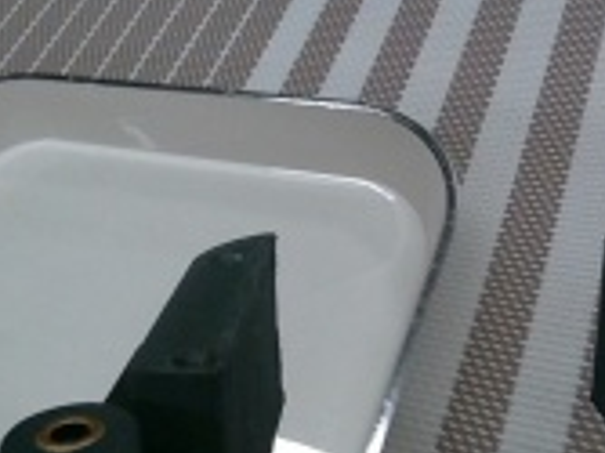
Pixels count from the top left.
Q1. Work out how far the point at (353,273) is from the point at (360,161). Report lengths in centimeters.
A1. About 2.8 cm

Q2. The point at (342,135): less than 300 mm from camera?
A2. Yes

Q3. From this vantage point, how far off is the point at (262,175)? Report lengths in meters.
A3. About 0.196 m

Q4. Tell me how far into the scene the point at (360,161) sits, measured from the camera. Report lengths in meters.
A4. About 0.183 m

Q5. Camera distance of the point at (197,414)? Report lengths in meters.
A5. About 0.071 m

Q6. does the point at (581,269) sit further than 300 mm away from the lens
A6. No

